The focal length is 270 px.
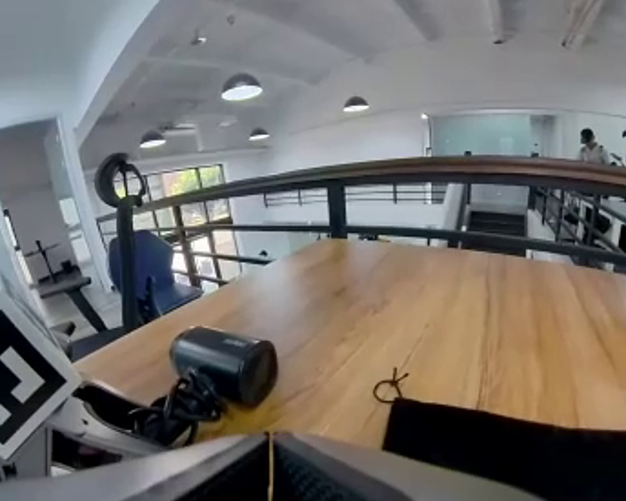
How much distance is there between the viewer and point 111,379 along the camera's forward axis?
0.29 metres

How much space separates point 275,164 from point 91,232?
556.2 cm

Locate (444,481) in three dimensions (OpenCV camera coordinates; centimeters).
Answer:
(4.0, 6.3, 5.8)

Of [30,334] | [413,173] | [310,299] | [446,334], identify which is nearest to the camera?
[30,334]

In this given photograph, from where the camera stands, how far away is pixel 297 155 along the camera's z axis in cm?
723.6

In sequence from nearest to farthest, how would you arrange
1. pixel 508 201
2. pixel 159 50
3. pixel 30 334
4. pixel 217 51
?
pixel 30 334
pixel 159 50
pixel 217 51
pixel 508 201

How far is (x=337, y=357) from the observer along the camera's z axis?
326 mm

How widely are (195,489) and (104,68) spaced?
2.86 meters

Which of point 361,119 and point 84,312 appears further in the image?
point 361,119

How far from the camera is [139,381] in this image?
0.958ft

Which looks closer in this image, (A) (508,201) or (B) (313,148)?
(A) (508,201)

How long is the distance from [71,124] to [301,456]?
13.178 feet

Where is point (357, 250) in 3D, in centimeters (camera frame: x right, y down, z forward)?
(12.3, -0.1, 76.1)

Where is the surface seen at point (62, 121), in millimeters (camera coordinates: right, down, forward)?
(-2826, -1656, 2361)

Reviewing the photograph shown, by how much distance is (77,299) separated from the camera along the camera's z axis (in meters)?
0.91

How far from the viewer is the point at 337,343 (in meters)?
0.36

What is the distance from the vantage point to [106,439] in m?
0.12

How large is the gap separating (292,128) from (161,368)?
7444mm

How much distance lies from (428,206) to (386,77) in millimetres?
3011

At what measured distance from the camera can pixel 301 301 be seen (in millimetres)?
488

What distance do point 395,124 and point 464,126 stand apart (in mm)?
1535

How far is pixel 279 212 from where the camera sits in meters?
7.27

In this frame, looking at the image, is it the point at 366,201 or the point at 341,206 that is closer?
the point at 341,206
